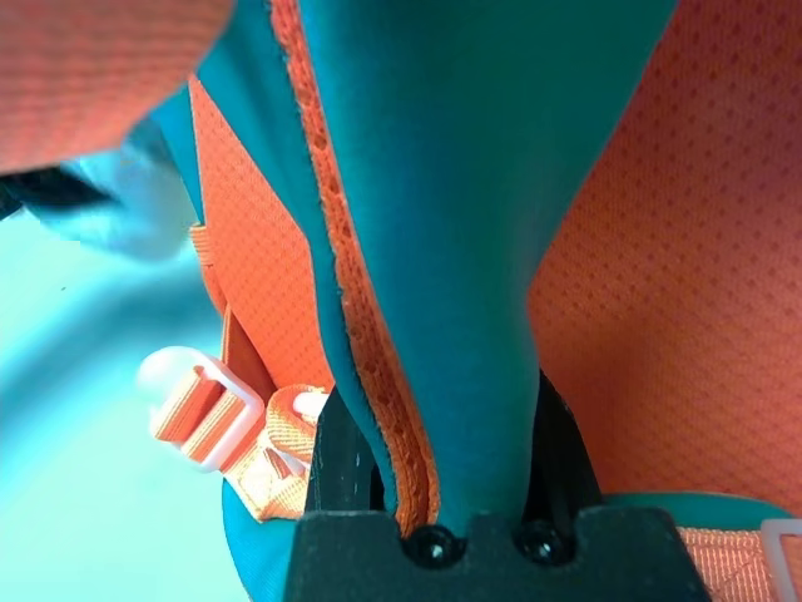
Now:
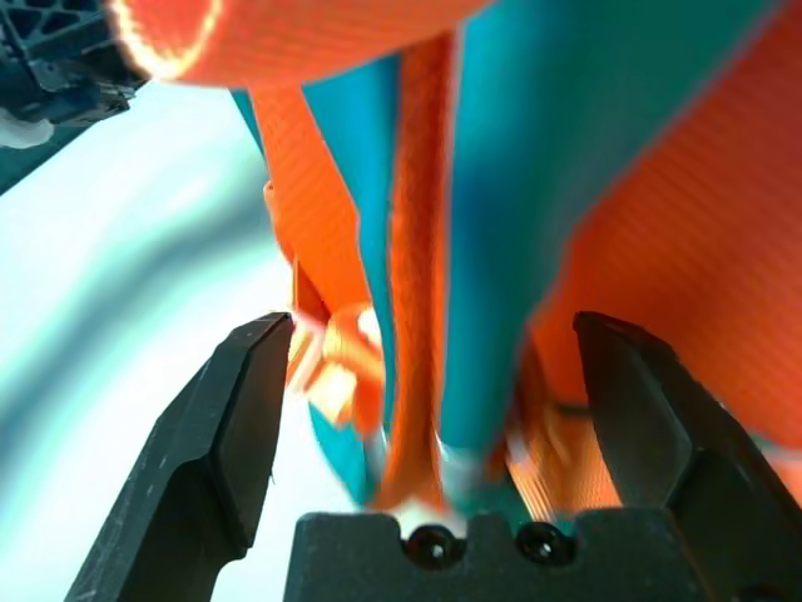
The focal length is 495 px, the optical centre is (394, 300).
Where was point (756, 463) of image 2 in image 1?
on the gripper
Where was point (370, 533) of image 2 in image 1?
on the gripper
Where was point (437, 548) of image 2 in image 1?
on the gripper
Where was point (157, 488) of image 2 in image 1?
on the gripper
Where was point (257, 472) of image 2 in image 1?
on the gripper
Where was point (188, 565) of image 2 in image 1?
on the gripper
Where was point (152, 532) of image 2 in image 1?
on the gripper
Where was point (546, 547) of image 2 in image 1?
on the gripper
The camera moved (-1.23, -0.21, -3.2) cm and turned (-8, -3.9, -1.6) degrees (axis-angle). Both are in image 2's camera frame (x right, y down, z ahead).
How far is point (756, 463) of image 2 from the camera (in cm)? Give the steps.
Same point in image 1: it moves with the camera, so can't triangulate
Depth ≈ 7.1 cm
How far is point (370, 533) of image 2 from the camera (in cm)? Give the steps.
Same point in image 1: it moves with the camera, so can't triangulate
Depth ≈ 6.0 cm
